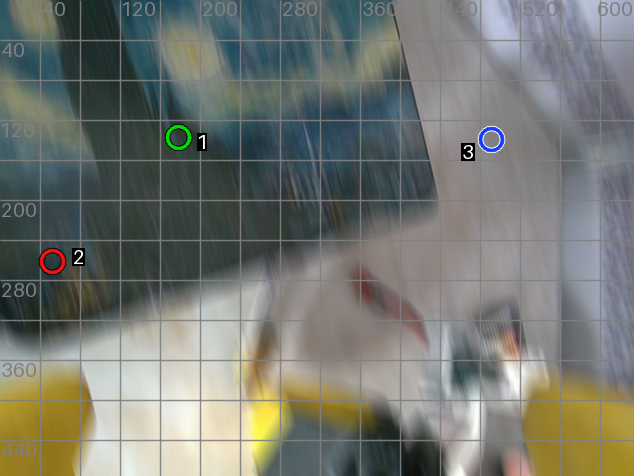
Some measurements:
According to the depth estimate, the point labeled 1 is 16 centimetres from the camera.
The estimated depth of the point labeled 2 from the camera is 13 centimetres.
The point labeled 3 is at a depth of 55 centimetres.
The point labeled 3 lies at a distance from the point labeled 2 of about 54 centimetres.
